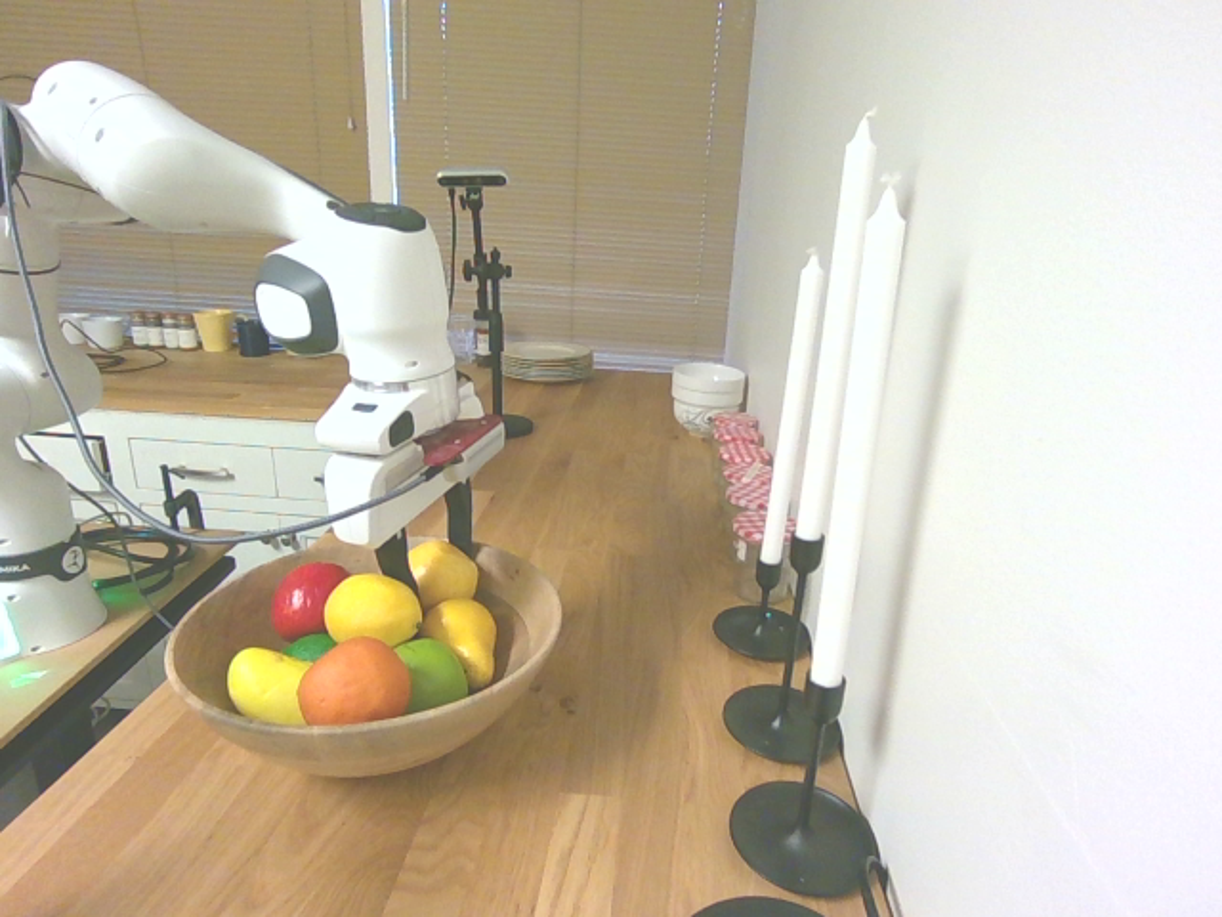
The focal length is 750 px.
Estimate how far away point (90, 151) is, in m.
0.669
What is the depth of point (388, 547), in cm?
63.9
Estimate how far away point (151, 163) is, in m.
0.665
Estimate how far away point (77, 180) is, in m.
0.759
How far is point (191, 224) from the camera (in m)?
0.714
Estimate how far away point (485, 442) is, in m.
0.740
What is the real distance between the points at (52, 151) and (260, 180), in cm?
19.1
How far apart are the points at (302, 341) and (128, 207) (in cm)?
24.8
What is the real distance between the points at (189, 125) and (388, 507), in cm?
41.2
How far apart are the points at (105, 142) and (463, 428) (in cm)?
39.9
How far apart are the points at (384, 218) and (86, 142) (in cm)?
33.4
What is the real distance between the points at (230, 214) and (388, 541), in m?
0.366
